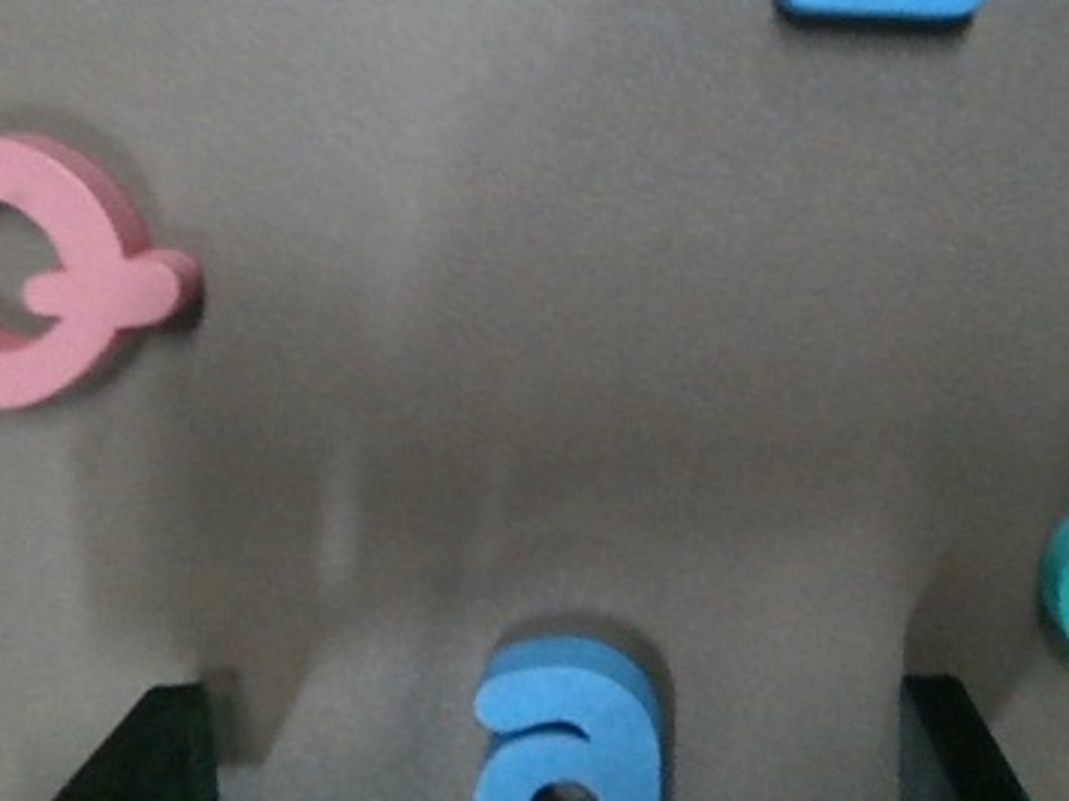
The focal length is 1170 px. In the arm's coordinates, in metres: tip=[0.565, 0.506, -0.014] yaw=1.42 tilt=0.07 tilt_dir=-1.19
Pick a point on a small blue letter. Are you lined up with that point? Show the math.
Small blue letter: pixel (573, 772)
Going straight down, the gripper lands at: (559, 696)
Offset right in the picture ≈ 0.004 m
Offset up in the picture ≈ 0.005 m (measured in the arm's xy plane; from this camera angle, the point appears below the landing spot)
Picture right, in the arm's axes = (cos(yaw), sin(yaw)) = (cos(1.42), sin(1.42)) = (0.150, 0.989)
Picture up, in the arm's axes = (-sin(yaw), cos(yaw)) = (-0.989, 0.150)
Move = offset right * picture right + offset up * picture up = 0.004 * (0.150, 0.989) + 0.005 * (-0.989, 0.150) = (-0.004, 0.005) m
New position = tip + move = (0.565, 0.506) + (-0.004, 0.005) = (0.561, 0.511) m
Distance to move = sqrt((-0.004)^2 + 0.005^2) = 0.006 m
Lined up (within 0.02 m)? 0.006 < 0.02, so yes
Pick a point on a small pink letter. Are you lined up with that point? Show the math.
Small pink letter: pixel (118, 284)
Going straight down, the gripper lands at: (559, 696)
Offset right in the picture ≈ -0.048 m
Offset up in the picture ≈ 0.063 m
Picture right, in the arm's axes = (cos(yaw), sin(yaw)) = (cos(1.42), sin(1.42)) = (0.150, 0.989)
Picture up, in the arm's axes = (-sin(yaw), cos(yaw)) = (-0.989, 0.150)
Move = offset right * picture right + offset up * picture up = -0.048 * (0.150, 0.989) + 0.063 * (-0.989, 0.150) = (-0.070, -0.038) m
New position = tip + move = (0.565, 0.506) + (-0.070, -0.038) = (0.495, 0.468) m
Distance to move = sqrt((-0.070)^2 + (-0.038)^2) = 0.080 m
Lined up (within 0.02 m)? 0.080 >= 0.02, so no
